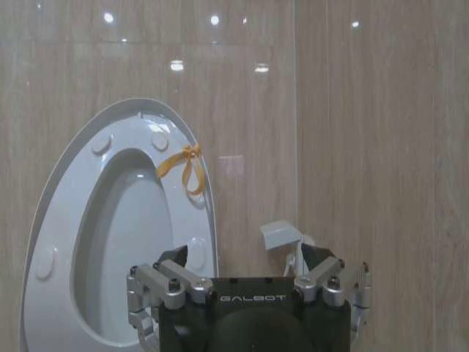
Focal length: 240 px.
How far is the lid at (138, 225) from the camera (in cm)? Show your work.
Actual size: about 38.0 cm
Endpoints: (32, 225), (215, 225)
Size in the image = 215 - 32 = 183 px
Distance = focal length * actual size / size in the image = 240 * 38.0 / 183 = 49.8 cm
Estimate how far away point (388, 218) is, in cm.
38.6
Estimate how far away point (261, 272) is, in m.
0.80
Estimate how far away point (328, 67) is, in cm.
59.4
